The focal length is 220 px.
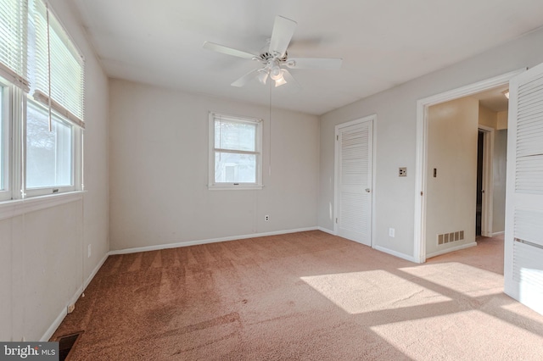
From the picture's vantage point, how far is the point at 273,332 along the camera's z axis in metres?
1.58

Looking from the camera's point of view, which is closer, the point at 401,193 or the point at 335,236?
the point at 401,193

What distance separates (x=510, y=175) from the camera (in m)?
2.03

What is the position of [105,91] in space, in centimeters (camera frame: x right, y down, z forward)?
(-221, -118, 293)

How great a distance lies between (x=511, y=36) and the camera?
6.77ft

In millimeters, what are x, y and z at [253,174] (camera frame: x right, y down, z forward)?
(-347, -105, 4191)

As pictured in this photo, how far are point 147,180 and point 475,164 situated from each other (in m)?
5.28

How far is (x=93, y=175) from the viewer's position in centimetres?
243

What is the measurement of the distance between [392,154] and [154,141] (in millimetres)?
3602

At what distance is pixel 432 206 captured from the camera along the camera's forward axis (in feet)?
10.3

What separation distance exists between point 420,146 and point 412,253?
4.78 feet

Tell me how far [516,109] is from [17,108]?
3.72 meters

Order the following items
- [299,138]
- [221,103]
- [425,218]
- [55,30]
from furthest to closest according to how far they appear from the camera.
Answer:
[299,138]
[221,103]
[425,218]
[55,30]

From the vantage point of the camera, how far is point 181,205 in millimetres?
3551

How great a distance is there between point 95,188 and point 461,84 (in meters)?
4.34

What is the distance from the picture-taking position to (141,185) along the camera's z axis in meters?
3.29

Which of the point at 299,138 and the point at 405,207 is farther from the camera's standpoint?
the point at 299,138

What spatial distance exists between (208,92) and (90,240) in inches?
101

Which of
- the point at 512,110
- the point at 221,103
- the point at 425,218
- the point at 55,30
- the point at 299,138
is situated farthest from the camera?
the point at 299,138

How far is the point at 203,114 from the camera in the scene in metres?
3.69

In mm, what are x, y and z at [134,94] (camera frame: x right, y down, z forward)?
(-2009, -1263, 3227)

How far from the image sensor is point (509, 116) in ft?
6.79
